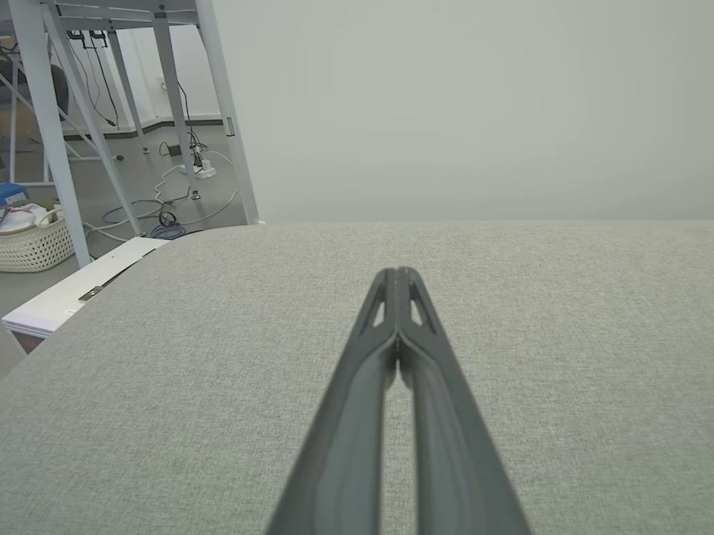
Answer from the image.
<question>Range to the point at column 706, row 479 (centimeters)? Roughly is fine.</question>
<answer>18 centimeters.</answer>
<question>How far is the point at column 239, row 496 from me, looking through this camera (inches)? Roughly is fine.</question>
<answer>8 inches.</answer>
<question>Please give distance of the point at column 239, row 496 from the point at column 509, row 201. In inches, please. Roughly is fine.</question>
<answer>26 inches.</answer>
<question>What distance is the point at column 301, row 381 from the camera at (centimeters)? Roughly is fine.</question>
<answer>27 centimeters.</answer>
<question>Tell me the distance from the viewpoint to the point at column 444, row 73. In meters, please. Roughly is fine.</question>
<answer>0.58 meters.</answer>
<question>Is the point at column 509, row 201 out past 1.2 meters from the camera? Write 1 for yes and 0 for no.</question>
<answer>0</answer>
